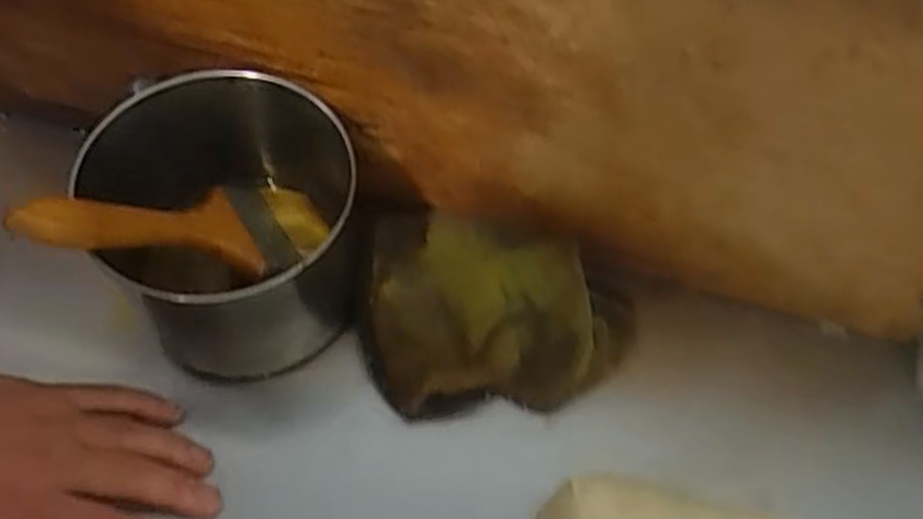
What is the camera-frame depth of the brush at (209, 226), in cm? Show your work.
Edge pixels: (15, 234), (324, 220)
Actual size across the view ≈ 16.6 cm
Size in the image = √((324 − 15)² + (234 − 220)²) = 309 px
Focal length ≈ 810 px
Depth = focal length × actual size ÷ size in the image = 810 × 16.6 ÷ 309 = 43.5 cm
